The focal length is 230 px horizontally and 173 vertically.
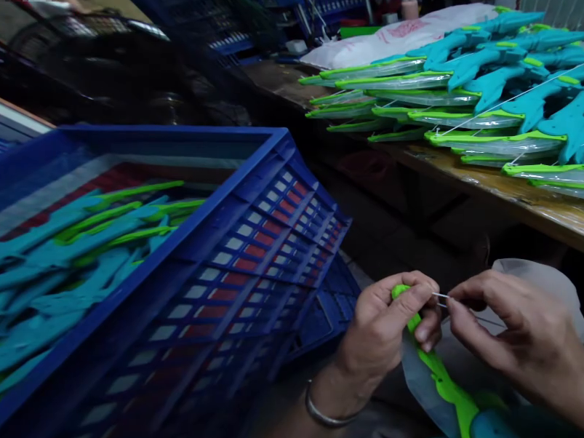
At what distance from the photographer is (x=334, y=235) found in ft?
2.301

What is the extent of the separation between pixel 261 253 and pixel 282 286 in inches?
4.68

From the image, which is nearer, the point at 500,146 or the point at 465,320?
the point at 465,320

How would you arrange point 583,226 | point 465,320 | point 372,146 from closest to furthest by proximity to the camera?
point 465,320 → point 583,226 → point 372,146

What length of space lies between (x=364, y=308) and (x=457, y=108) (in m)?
0.435

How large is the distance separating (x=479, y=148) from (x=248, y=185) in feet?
1.185

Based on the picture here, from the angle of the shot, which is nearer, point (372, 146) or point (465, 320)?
point (465, 320)

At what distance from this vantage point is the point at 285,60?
3.522 feet

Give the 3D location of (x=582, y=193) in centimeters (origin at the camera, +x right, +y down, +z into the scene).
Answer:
(39.0, -4.2, 18.8)

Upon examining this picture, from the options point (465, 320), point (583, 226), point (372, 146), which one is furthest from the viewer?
point (372, 146)

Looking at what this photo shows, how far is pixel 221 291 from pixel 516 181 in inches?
21.15

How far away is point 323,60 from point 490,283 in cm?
97.6

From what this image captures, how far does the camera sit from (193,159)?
672mm

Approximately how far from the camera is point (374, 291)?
0.737ft

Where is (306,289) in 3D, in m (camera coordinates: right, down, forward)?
(0.043, 0.238, 0.659)

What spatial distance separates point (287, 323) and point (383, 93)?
66.0 centimetres

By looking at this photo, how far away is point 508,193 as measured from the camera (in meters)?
0.274

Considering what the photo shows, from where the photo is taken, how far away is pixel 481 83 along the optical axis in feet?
0.898

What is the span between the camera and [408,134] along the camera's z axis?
43.9 centimetres

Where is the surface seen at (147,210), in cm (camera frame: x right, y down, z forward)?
(-31.4, -3.4, 78.3)

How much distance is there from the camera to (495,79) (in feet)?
0.885

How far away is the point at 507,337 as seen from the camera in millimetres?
123
